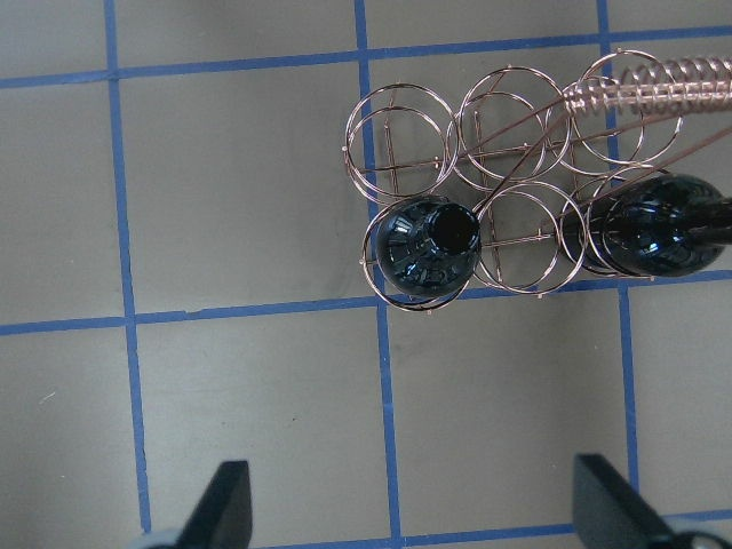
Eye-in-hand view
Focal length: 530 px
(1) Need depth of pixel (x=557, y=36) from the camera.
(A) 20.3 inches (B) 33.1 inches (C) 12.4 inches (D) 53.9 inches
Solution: (A) 20.3 inches
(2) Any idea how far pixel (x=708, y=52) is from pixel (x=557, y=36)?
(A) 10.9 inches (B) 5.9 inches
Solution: (B) 5.9 inches
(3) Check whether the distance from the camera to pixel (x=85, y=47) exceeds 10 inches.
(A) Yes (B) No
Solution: (A) Yes
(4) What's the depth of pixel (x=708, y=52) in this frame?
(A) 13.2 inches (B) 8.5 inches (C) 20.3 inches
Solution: (C) 20.3 inches
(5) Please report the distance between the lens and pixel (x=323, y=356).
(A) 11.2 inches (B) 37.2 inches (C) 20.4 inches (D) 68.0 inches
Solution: (C) 20.4 inches
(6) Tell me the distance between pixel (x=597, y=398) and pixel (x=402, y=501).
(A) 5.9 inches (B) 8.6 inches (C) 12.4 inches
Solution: (B) 8.6 inches
